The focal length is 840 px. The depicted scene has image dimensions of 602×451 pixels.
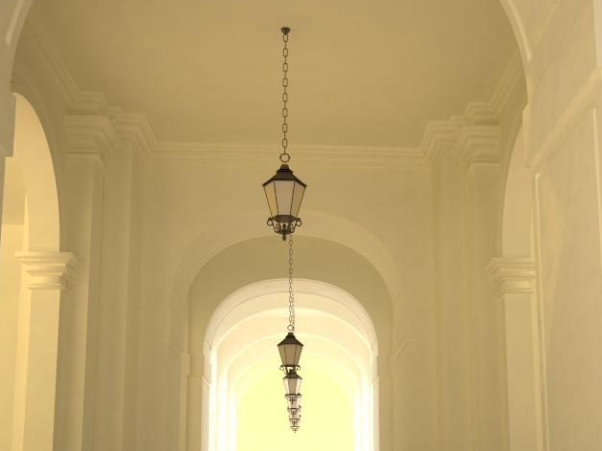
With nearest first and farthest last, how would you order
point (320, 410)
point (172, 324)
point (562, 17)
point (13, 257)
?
point (562, 17) → point (172, 324) → point (13, 257) → point (320, 410)

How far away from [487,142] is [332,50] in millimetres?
2592

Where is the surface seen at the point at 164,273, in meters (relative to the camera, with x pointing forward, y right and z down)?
(13.01, -2.08, 0.75)

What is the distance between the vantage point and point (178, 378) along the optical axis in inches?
538

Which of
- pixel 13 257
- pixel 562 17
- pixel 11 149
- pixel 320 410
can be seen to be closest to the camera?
pixel 562 17

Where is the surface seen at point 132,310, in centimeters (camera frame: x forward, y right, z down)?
(1223, -242, 123)

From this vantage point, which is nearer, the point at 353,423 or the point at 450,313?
the point at 450,313

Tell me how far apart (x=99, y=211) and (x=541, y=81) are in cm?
761

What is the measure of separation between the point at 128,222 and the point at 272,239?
19.5ft

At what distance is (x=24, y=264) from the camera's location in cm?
1122

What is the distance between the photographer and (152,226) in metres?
13.2

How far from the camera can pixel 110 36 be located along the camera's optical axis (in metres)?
10.5

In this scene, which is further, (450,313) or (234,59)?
(450,313)

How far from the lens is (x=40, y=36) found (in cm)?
1038

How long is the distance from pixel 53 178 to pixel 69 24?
1.82 m

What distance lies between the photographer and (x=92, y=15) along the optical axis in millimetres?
10091

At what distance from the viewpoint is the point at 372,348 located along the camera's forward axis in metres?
18.5

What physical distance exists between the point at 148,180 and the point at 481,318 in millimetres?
5674

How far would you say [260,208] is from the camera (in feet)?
43.8

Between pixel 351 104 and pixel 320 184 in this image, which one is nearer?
pixel 351 104

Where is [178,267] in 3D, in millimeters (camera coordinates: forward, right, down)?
(13109, -1873, 654)

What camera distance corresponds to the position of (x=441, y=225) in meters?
12.4

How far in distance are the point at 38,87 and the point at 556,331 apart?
7.24 m
